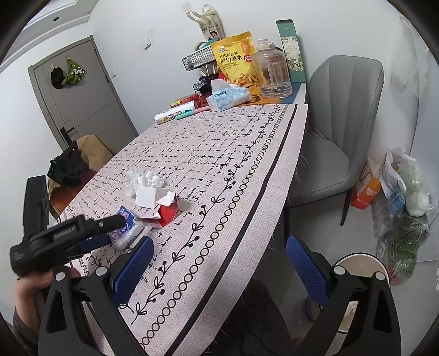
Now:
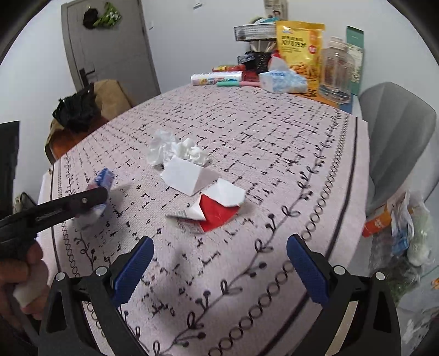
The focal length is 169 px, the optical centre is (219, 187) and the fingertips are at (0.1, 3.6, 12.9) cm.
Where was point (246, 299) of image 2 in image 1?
[187, 262]
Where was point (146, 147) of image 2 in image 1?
[125, 185]
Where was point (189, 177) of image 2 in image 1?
[150, 196]
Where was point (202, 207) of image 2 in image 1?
[160, 212]
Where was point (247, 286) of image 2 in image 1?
[187, 253]
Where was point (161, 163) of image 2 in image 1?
[135, 193]
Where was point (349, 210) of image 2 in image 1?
[270, 185]
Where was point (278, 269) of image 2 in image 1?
[207, 238]
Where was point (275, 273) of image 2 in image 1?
[205, 241]
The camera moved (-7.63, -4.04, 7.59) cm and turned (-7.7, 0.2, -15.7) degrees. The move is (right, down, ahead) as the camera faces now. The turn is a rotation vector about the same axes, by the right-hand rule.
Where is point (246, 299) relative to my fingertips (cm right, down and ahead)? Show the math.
Same point in image 1: (187, 262)
Lens distortion: too large to triangulate
Depth ≈ 11.0 cm
Right of the camera ≈ 2.1 cm
Down from the camera ≈ 8.8 cm
From the fingertips = (right, down, depth) − fingertips = (2.1, 8.8, 11.0) − (0.1, 3.6, 12.9) = (2.0, 5.2, -1.9) cm
Is that point where the fingertips would close? no
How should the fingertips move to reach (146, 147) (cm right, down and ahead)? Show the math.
Same point in image 1: (125, 185)
Lens distortion: too large to triangulate
Depth ≈ 27.9 cm
Right of the camera ≈ -13.2 cm
Down from the camera ≈ -7.3 cm
From the fingertips = (right, down, depth) − fingertips = (-13.2, -7.3, 27.9) − (0.1, 3.6, 12.9) = (-13.3, -10.9, 15.0) cm
Is that point where the fingertips would close? no
